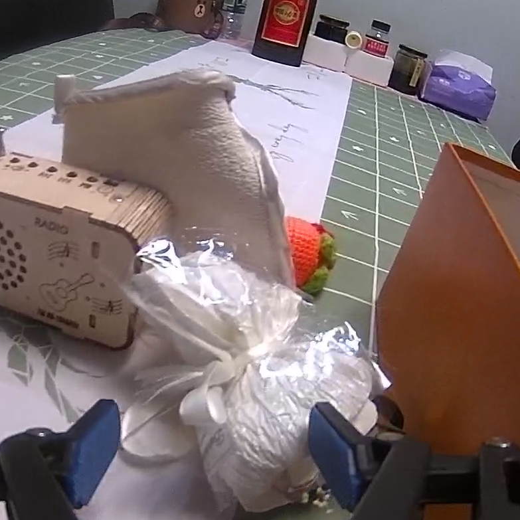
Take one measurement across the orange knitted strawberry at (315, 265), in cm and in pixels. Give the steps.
Physical size: about 4.3 cm
Edges: (308, 221), (320, 291)
Size in the image = sqrt((320 - 308)^2 + (291 - 221)^2) = 71 px
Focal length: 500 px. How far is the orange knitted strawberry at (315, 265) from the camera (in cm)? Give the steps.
Depth = focal length * physical size / size in the image = 500 * 4.3 / 71 = 30.3 cm
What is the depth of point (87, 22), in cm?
83.4
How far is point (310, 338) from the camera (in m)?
0.195
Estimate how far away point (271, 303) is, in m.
0.207
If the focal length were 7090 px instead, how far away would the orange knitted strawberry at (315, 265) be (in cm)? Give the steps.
Depth = focal length * physical size / size in the image = 7090 * 4.3 / 71 = 429.4 cm
